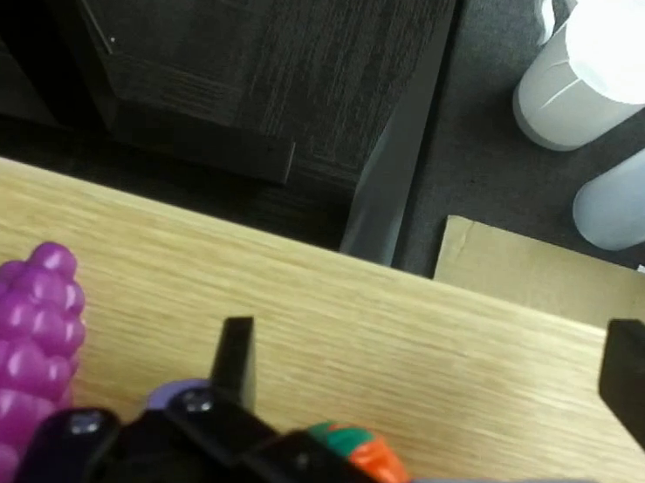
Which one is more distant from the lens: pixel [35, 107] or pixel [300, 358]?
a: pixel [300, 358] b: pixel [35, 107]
b
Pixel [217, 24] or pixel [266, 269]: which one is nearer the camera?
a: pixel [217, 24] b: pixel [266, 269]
b
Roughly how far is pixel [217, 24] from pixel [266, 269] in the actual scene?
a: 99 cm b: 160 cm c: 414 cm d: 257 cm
a
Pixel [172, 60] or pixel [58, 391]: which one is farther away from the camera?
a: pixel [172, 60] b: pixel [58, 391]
a
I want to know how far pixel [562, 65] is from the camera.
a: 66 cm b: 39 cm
b
